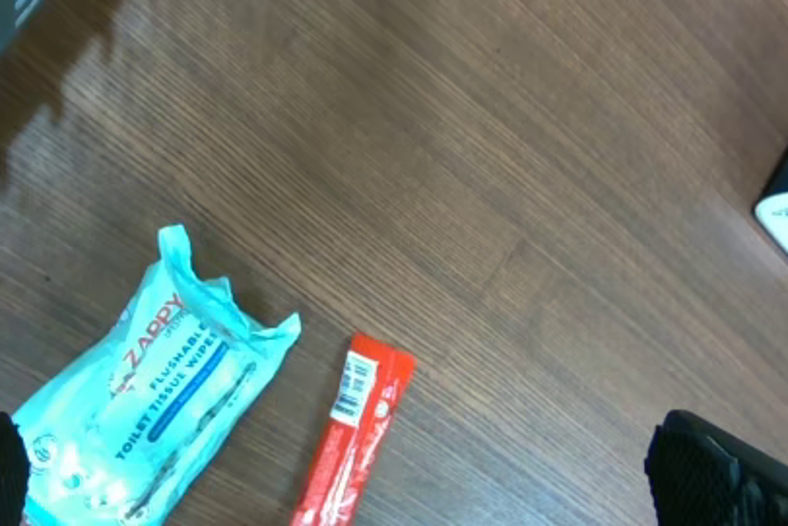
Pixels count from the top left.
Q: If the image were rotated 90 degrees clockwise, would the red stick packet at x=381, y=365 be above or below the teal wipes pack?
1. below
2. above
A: 1
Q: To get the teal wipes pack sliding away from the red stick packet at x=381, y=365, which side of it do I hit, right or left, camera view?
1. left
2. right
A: 2
